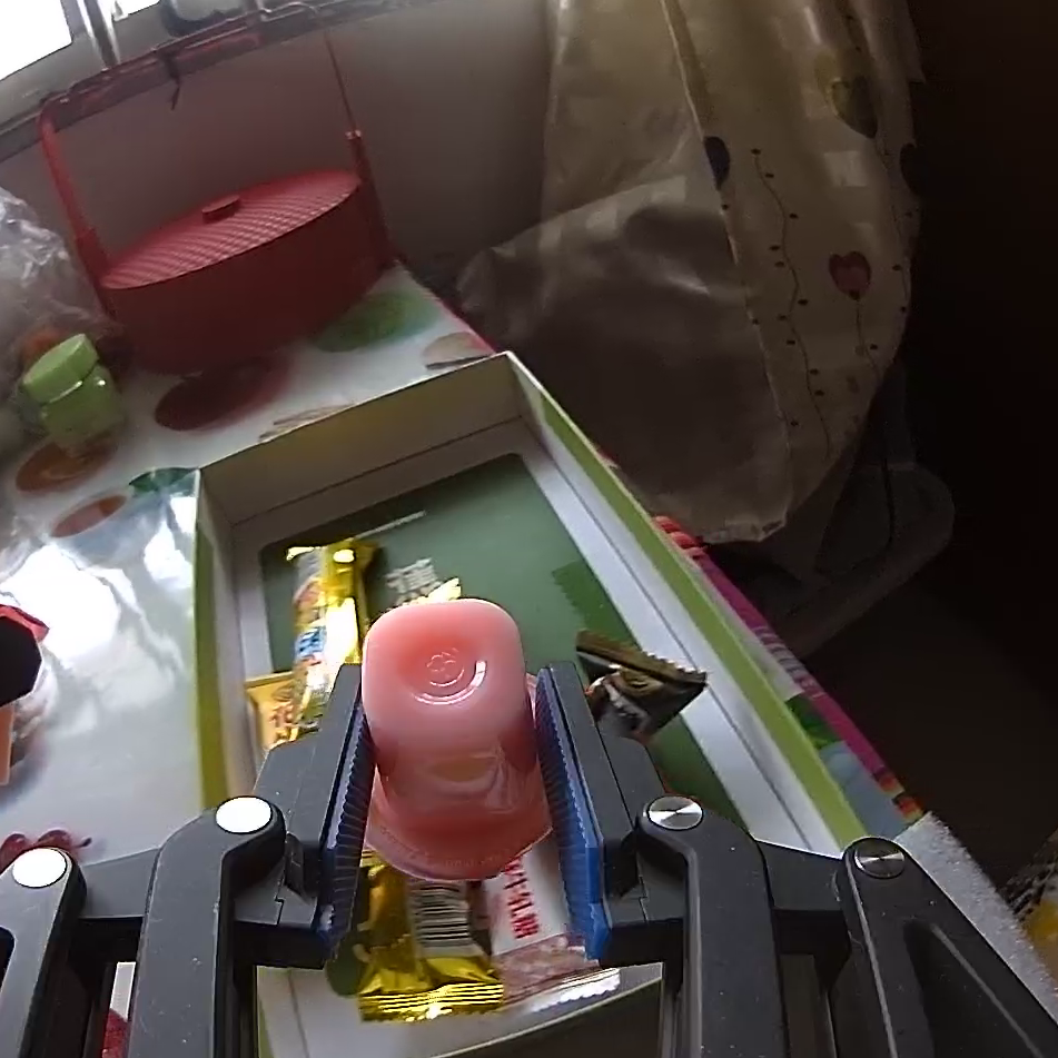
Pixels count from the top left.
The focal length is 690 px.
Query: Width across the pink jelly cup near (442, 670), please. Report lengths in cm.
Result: 2.5 cm.
